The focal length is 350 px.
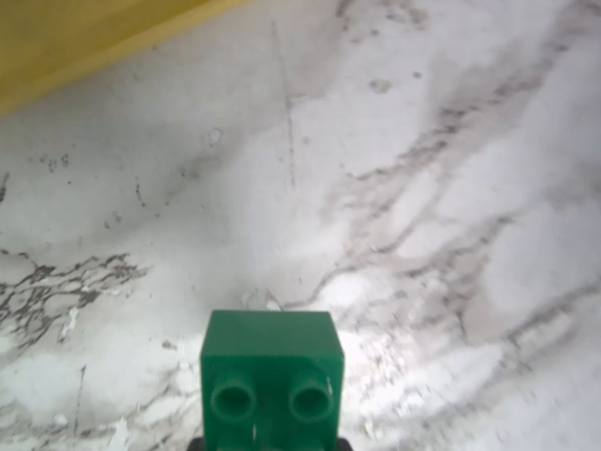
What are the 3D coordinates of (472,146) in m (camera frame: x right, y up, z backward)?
(0.063, 0.027, -0.143)

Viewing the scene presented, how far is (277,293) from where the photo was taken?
14.0 centimetres

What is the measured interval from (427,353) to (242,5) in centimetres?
14.6

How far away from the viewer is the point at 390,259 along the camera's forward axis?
5.76 inches

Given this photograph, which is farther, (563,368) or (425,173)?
(563,368)

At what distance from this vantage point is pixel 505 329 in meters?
0.162

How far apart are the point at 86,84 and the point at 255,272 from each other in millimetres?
85

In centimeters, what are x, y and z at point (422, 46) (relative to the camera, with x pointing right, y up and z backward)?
(4.1, 5.7, -13.3)

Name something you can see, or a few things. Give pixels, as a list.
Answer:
- dark green brick [271,359]

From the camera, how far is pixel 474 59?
13.7 centimetres

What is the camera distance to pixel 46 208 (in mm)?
119

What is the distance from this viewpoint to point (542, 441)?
179 mm

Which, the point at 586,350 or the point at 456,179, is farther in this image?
the point at 586,350

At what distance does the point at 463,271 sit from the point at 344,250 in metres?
0.051

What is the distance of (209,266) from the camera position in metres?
0.133

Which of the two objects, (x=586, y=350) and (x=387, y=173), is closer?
(x=387, y=173)

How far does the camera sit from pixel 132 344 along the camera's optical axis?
0.438ft

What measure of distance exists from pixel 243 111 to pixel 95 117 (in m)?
0.051
